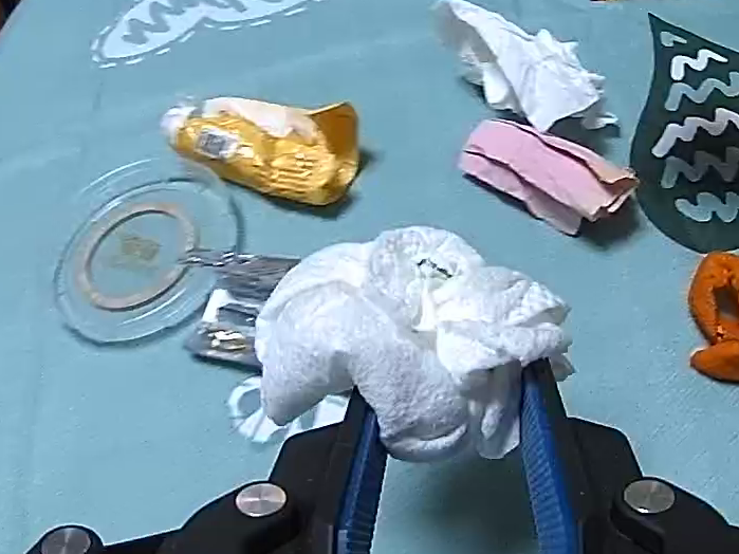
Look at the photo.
**Question:** If this photo were flipped left-to-right, would the white tissue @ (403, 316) be to the left or right of the yellow snack wrapper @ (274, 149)?
**Answer:** left

**Question:** Is the sign of range_to(the yellow snack wrapper) minus range_to(the white tissue) positive or negative?
**Answer:** positive

**Question:** Counting sideways only, which of the white tissue or the yellow snack wrapper sits farther from the right side of the frame?
**Answer:** the yellow snack wrapper

**Question:** If this image were split down the middle into two tiles, which tile would lack the pink paper @ (561, 183), right or left?
**Answer:** left

